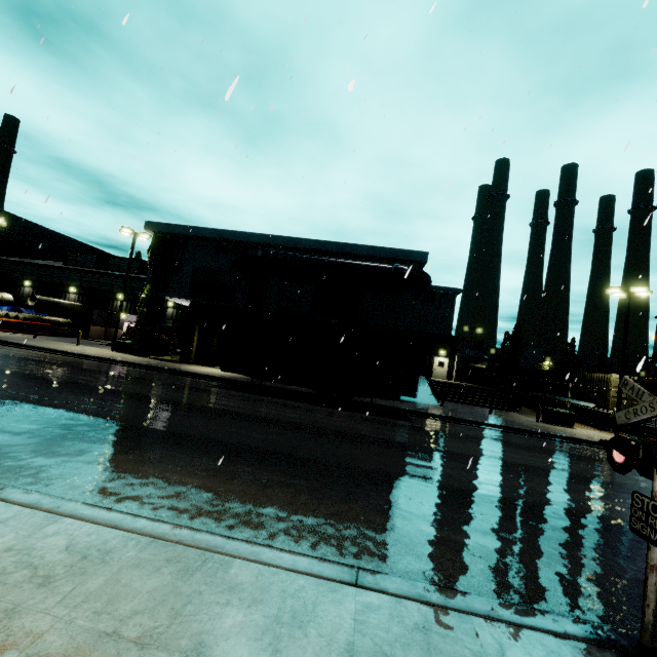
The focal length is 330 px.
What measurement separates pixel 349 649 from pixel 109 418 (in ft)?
30.5

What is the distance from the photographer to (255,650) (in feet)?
9.18

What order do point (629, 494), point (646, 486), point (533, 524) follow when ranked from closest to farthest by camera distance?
point (533, 524) → point (629, 494) → point (646, 486)

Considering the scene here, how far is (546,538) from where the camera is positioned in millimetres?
6230

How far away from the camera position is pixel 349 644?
2996 millimetres

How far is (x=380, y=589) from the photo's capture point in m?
3.73

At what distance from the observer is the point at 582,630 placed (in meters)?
3.57

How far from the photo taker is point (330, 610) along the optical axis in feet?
11.0

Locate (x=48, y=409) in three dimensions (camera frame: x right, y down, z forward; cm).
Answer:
(-812, 234, 953)

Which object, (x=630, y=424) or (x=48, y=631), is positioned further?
(x=630, y=424)

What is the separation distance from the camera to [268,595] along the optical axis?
3420 millimetres

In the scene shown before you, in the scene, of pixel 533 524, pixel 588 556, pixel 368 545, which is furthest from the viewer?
pixel 533 524

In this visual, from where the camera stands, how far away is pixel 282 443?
9625mm

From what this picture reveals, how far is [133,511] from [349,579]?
345 cm

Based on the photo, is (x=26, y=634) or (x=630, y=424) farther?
(x=630, y=424)

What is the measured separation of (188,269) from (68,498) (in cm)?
2371

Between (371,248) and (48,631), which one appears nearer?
(48,631)

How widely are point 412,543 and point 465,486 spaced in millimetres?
3812

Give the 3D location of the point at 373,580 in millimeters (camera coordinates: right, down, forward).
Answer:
(526, 2967, 3867)

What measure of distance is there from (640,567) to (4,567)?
9.13 m

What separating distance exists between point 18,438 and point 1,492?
3.41m

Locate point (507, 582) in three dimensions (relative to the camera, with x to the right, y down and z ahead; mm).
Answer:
(2560, 3632, 4695)

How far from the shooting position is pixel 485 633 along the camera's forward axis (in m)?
3.36
